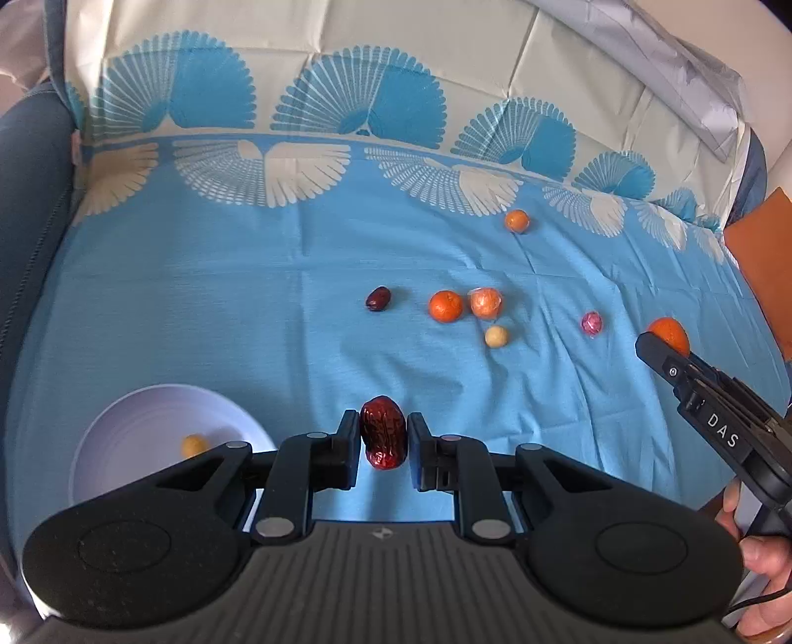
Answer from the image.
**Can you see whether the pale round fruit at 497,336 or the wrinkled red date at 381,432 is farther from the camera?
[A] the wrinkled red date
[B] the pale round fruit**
B

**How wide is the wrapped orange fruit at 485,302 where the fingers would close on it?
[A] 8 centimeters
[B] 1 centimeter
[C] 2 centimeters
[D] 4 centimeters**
D

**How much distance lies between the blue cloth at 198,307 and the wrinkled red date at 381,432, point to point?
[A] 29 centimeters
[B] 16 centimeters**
A

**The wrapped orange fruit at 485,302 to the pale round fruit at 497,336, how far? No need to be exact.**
4 centimeters

